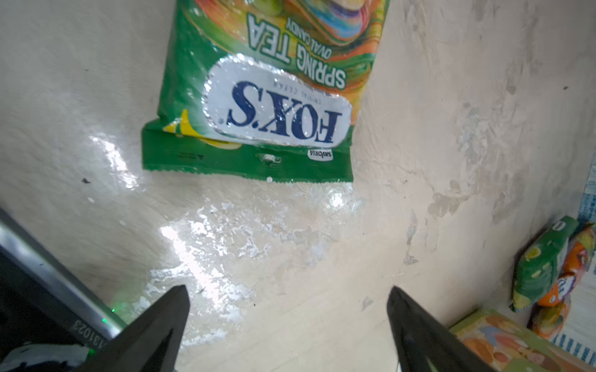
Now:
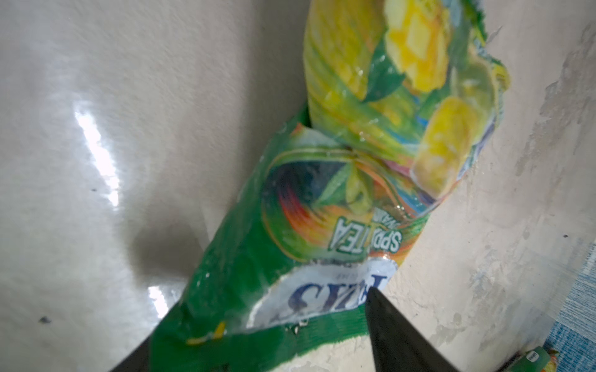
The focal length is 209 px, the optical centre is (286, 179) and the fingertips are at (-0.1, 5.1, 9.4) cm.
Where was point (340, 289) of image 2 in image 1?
[283, 102]
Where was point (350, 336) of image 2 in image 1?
[328, 180]
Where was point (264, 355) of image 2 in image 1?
[242, 169]
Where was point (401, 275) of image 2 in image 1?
[375, 137]
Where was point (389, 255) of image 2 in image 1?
[338, 93]
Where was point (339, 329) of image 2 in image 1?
[316, 173]
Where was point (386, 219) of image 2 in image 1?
[314, 44]
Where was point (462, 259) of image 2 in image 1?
[439, 119]
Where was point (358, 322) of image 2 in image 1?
[333, 172]
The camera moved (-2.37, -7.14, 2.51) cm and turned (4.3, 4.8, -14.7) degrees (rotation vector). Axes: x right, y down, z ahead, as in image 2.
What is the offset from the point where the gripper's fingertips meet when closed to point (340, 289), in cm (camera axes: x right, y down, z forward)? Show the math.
In image 1: (283, 102)
Lens distortion: small
With the camera's turn undone = (283, 102) rotated by (-4.3, -4.8, 14.7) degrees = (283, 119)
Parallax in y = 119 - 289 = -170 px
Pixels from centre = 119 - 179 = -60 px
Depth = (focal length * move down - pixels from centre * move ahead) / parallax = (209 * (-7.14) - (-60) * 2.51) / (-170) = (-1492.26 - (-150.6)) / (-170) = -1341.66 / (-170) = 7.9 cm
Right of the camera: about 2.0 cm
Down from the camera: about 3.9 cm
From the fingertips = (right, down, depth) - fingertips = (2.0, 3.9, 7.9) - (-0.1, 5.1, 9.4) = (2.1, -1.2, -1.5) cm
Would closing now pinch that exact spot? maybe
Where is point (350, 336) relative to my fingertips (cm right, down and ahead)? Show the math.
In image 1: (328, 180)
Lens distortion: small
With the camera's turn undone = (328, 180) rotated by (-4.3, -4.8, 14.7) degrees = (307, 204)
Parallax in y = 204 - 336 = -132 px
Pixels from centre = 204 - 179 = 25 px
Depth = (focal length * move down - pixels from centre * move ahead) / parallax = (209 * (-7.14) - 25 * 2.51) / (-132) = (-1492.26 - 62.75) / (-132) = -1555.01 / (-132) = 11.8 cm
Right of the camera: about 3.6 cm
Down from the camera: about 8.4 cm
From the fingertips = (right, down, depth) - fingertips = (3.6, 8.4, 11.8) - (-0.1, 5.1, 9.4) = (3.7, 3.3, 2.4) cm
Would closing now pinch that exact spot? no
